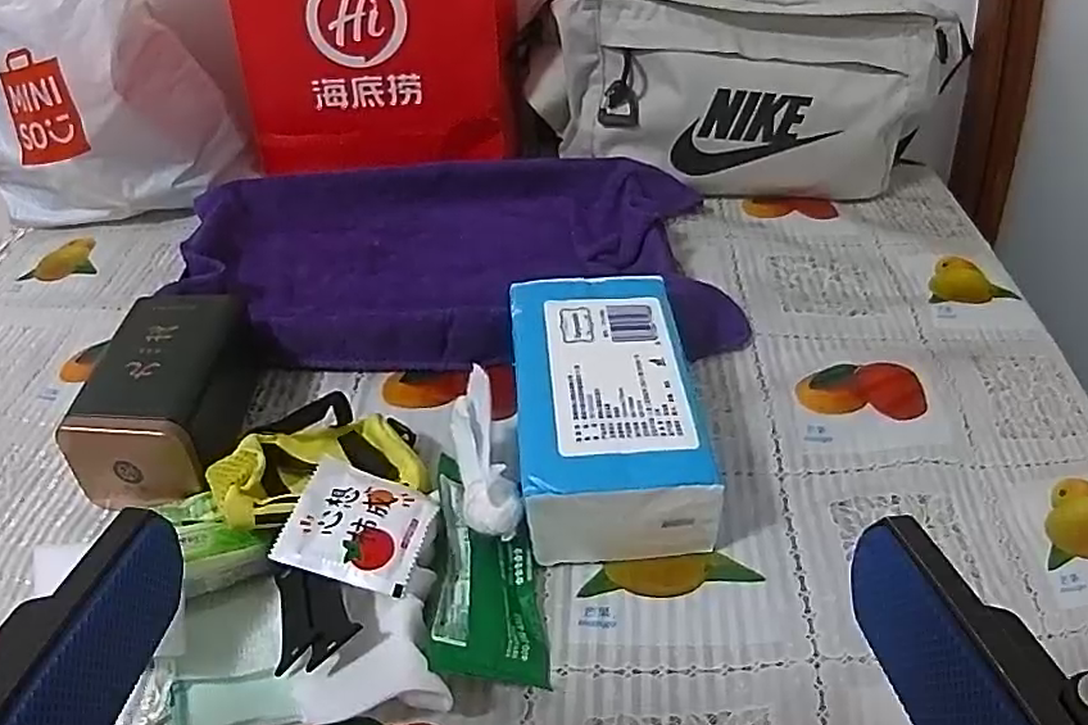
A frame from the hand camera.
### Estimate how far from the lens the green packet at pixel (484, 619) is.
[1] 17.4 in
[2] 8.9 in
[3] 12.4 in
3

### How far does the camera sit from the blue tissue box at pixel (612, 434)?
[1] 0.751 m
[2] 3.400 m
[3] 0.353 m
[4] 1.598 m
3

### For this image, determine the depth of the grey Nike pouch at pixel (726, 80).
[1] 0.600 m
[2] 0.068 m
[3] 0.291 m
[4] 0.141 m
1

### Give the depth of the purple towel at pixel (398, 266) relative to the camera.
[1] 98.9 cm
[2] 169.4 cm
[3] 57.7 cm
3

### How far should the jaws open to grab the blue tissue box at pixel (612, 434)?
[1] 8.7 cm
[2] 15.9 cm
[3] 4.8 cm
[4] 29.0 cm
1

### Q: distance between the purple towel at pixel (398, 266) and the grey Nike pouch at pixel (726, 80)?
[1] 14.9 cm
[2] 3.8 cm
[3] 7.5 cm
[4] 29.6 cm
4

